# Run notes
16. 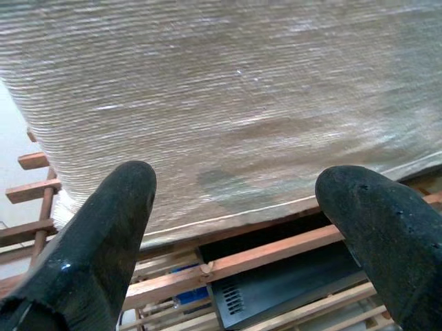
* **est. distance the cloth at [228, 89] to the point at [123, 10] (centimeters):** 5.1
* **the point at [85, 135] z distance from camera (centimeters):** 12.0
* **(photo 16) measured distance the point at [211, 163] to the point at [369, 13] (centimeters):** 10.1
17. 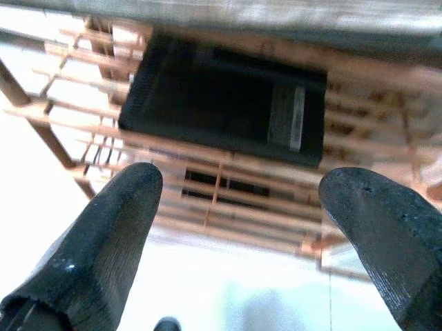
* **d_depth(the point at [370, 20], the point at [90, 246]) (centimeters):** 10.3
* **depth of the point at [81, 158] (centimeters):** 52.4
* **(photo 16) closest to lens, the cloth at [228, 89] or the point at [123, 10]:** point at [123, 10]
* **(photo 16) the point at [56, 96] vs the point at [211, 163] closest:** point at [56, 96]
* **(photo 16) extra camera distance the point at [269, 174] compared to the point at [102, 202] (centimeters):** 10.2
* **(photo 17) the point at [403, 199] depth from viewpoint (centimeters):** 6.8
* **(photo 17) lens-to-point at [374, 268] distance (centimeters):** 7.8
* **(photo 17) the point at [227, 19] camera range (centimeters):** 17.4
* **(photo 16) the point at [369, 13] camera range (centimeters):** 11.8
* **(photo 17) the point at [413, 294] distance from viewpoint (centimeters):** 6.3
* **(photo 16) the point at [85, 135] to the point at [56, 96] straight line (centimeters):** 2.0
